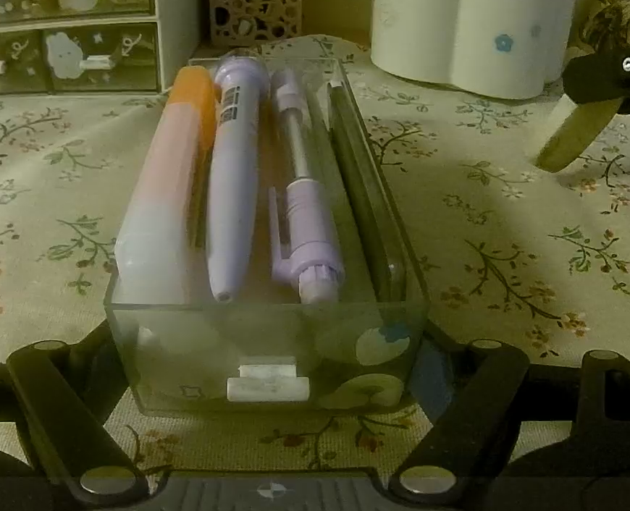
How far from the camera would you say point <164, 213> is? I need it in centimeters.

Roughly 11.9 centimeters from the viewpoint.

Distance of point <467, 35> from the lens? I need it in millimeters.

It's 293 millimeters away.

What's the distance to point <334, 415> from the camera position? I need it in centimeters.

Around 14.2 centimeters.

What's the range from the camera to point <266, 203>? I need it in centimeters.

About 14.1 centimeters.

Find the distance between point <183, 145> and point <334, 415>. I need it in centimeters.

roughly 8.4 centimeters

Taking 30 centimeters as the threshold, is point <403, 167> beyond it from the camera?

nope

